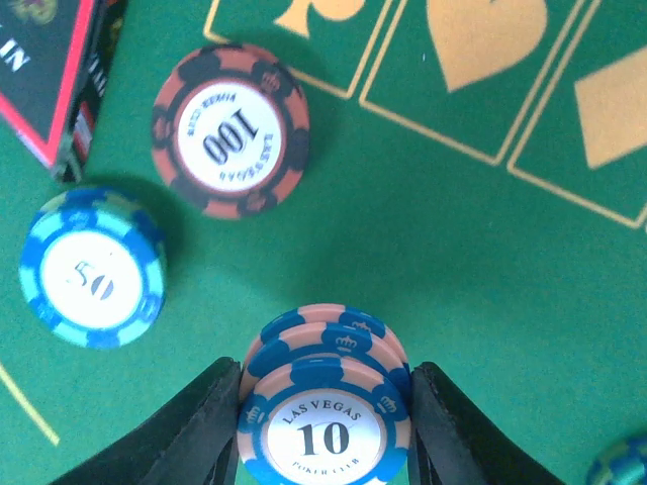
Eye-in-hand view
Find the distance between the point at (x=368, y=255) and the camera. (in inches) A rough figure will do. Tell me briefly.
The range from the camera to the point at (x=368, y=255) is 5 inches.
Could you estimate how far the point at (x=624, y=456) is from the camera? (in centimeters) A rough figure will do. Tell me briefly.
The camera sees the point at (x=624, y=456) at a depth of 13 centimeters.
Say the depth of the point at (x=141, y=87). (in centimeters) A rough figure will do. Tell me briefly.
The range from the camera to the point at (x=141, y=87) is 11 centimeters.
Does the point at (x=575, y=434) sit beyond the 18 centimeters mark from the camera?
nope
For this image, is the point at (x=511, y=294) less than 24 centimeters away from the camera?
yep
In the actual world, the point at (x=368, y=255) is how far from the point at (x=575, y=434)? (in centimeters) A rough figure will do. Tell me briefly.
The straight-line distance between the point at (x=368, y=255) and the point at (x=575, y=434) is 9 centimeters.
